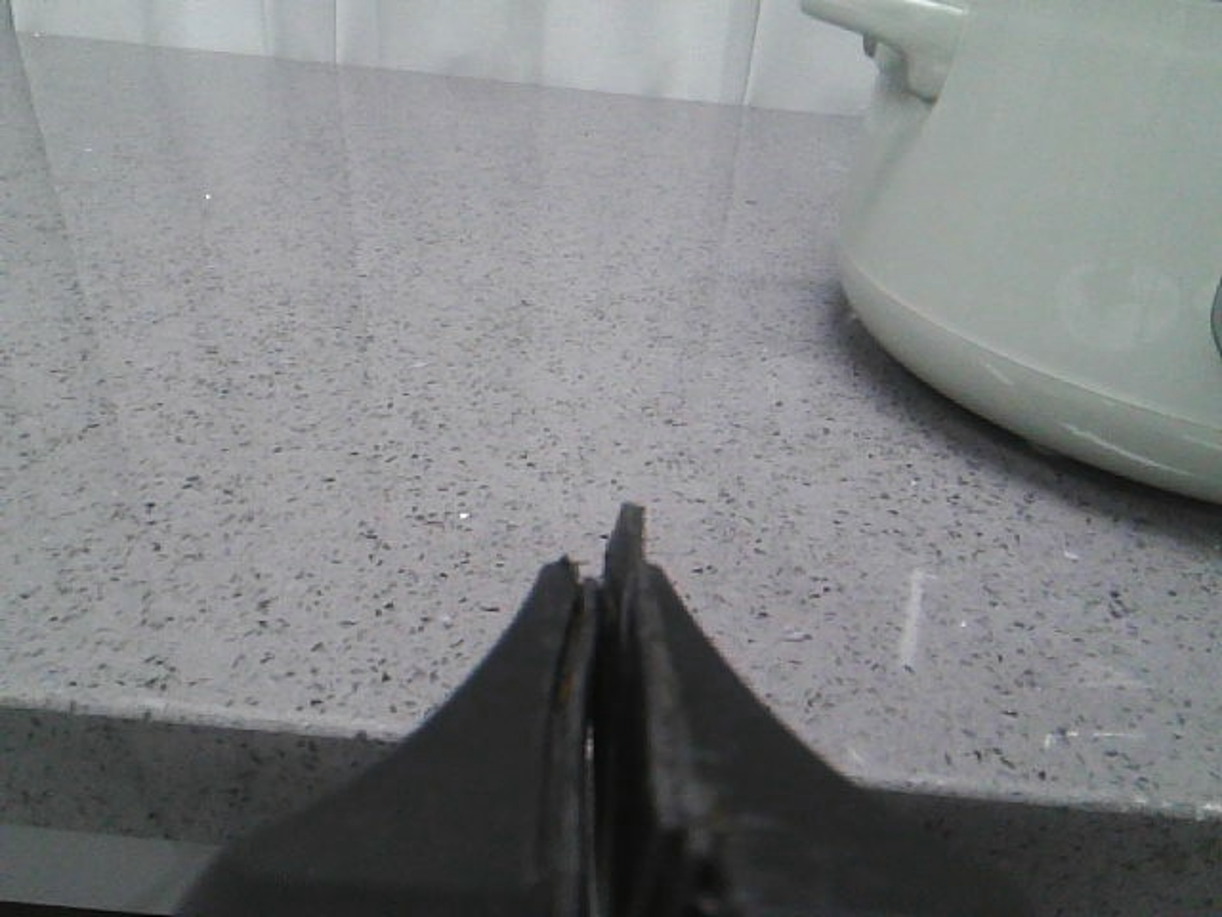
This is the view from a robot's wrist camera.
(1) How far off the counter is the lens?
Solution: The camera is at 14.4 centimeters.
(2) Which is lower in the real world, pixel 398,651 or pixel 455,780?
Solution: It's pixel 398,651.
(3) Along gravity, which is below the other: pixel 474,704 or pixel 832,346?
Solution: It's pixel 832,346.
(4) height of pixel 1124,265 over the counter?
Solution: Its height is 7.0 centimeters.
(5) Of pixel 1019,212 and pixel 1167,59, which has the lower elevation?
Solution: It's pixel 1019,212.
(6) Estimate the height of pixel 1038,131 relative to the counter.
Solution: Its height is 9.6 centimeters.
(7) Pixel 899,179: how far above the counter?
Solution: Its height is 7.1 centimeters.
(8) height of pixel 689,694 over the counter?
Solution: It's 8.1 centimeters up.
